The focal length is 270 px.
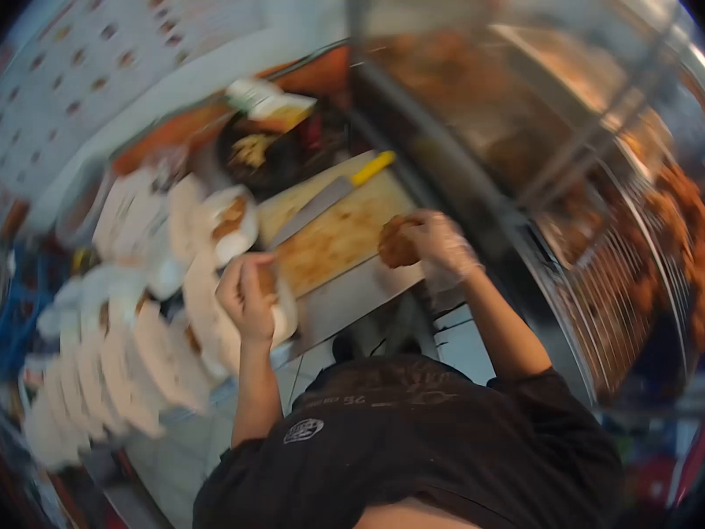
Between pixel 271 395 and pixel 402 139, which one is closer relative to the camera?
pixel 271 395

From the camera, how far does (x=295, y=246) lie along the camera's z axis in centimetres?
58.2

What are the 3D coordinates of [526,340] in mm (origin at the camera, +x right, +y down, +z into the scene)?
(227, 100, 292)

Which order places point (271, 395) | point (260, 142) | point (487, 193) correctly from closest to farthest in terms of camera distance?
point (271, 395) → point (487, 193) → point (260, 142)

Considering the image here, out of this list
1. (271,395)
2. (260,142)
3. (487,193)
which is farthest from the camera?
(260,142)

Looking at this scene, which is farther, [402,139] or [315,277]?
[402,139]

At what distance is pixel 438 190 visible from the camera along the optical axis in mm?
609

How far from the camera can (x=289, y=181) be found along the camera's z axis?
0.61 meters

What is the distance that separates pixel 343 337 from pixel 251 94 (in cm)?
115.8

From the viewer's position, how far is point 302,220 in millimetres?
603

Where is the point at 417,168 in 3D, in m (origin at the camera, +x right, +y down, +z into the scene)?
(0.160, -0.239, 0.632)

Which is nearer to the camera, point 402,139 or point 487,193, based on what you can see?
point 487,193

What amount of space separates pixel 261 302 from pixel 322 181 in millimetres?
416

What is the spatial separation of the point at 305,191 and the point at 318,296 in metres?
0.25

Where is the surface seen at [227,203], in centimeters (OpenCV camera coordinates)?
(-31.0, -15.2, 61.1)

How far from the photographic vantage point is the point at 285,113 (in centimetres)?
57.7

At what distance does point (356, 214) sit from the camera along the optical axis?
0.60 meters

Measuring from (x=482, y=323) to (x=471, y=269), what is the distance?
80 mm

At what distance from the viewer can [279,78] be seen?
0.62 m

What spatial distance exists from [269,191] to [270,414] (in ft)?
1.60

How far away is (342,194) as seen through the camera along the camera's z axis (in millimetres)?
617

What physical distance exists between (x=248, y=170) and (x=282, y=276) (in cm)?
28.4

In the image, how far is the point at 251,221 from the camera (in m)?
0.57
